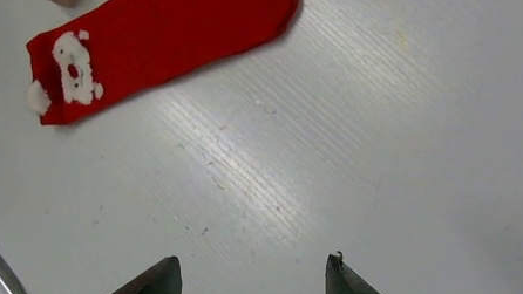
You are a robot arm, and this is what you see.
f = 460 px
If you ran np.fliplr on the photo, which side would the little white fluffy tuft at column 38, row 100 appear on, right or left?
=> Right
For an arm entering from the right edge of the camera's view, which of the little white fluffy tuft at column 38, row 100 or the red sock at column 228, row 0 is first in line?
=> The red sock
